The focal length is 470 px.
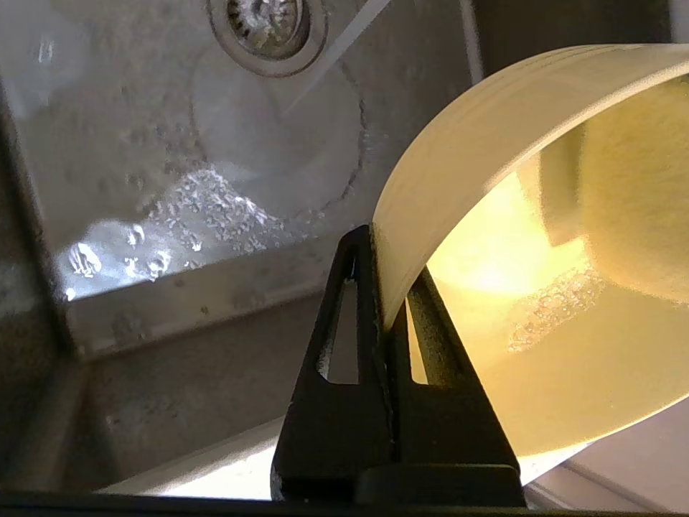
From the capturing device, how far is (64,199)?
364 mm

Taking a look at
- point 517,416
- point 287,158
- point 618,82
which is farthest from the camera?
point 287,158

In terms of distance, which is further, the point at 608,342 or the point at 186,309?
the point at 186,309

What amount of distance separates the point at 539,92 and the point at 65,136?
1.250ft

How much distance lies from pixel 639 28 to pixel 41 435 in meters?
0.527

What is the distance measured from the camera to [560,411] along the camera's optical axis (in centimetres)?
16.2

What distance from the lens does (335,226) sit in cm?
47.3

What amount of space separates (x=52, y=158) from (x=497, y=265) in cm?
35.3

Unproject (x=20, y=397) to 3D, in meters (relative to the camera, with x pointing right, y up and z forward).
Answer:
(-0.175, -0.075, 0.241)

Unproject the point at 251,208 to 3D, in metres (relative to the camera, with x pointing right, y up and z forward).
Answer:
(-0.087, 0.046, 0.433)

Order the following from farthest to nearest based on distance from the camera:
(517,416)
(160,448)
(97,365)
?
1. (97,365)
2. (160,448)
3. (517,416)

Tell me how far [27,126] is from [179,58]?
135mm

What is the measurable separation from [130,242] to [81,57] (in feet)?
0.503

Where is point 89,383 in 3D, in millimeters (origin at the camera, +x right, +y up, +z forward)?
(-188, -92, 333)

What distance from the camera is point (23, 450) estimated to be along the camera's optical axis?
0.724 ft

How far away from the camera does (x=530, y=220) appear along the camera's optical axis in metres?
0.165

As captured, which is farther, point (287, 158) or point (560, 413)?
point (287, 158)

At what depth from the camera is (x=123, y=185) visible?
0.383 meters

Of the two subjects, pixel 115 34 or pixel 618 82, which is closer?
pixel 618 82

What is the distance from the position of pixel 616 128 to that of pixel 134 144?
36.0 centimetres

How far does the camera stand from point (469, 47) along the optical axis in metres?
0.531

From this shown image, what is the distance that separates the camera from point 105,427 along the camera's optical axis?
267mm

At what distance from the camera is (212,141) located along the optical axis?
1.365 feet
